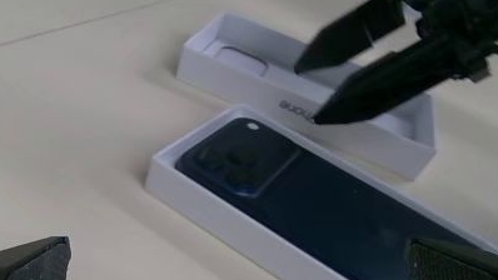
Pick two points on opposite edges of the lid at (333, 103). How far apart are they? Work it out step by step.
Physical size ≈ 17.8 cm
Endpoints: (185, 42), (436, 146)
Size in the image = √((436 − 185)² + (146 − 42)²) = 272 px
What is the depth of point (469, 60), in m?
0.249
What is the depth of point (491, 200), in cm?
32.7
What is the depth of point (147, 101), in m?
0.300
